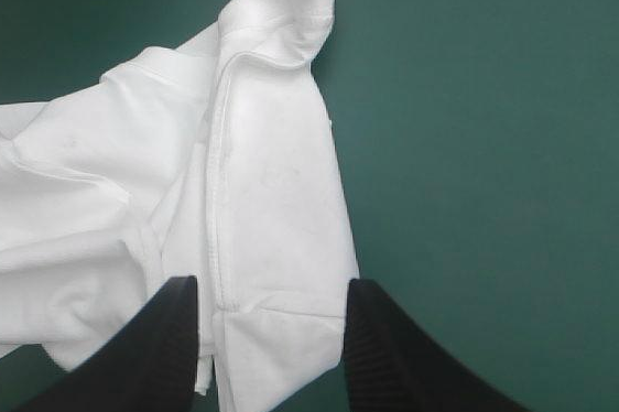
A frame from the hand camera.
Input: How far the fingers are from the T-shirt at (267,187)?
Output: My estimate: 14.5 centimetres.
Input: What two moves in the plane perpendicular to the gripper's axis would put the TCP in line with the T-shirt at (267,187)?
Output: Move 0.1 centimetres left and 2.7 centimetres down.
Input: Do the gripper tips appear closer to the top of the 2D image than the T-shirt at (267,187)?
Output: No.
